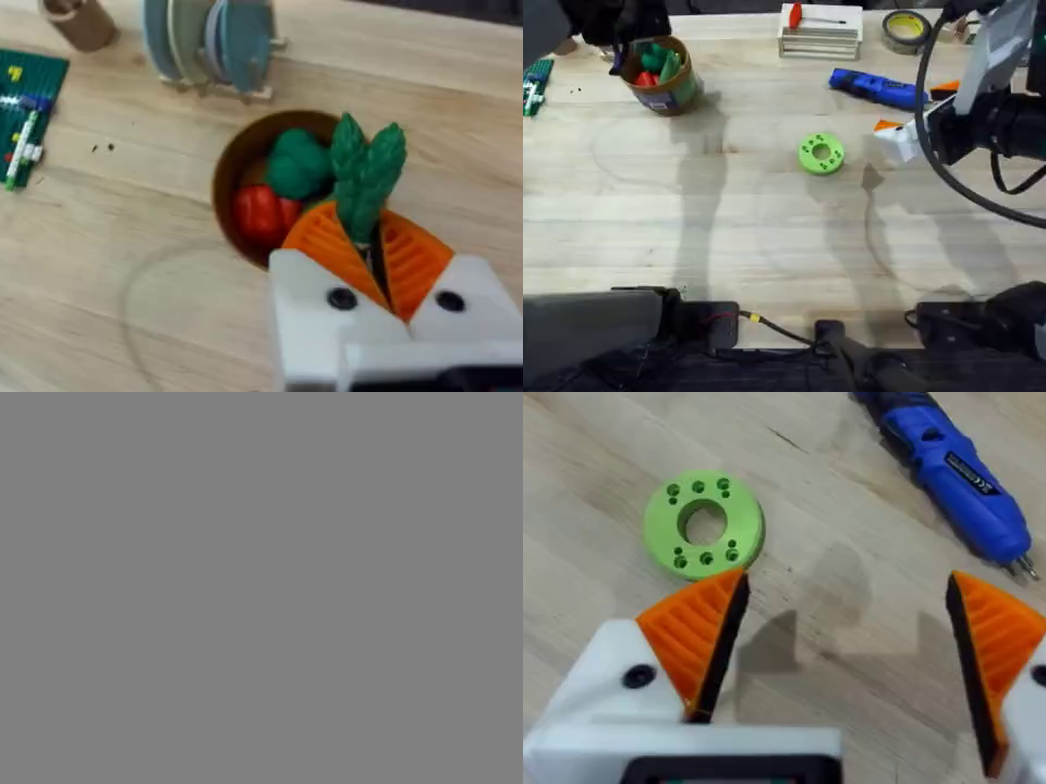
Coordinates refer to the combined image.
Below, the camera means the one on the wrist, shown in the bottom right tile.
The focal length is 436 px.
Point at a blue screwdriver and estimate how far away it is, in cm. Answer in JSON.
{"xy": [941, 455], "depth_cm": 33.7}
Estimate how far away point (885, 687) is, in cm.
33.8
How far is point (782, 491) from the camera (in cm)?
36.4
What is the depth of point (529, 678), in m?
0.32
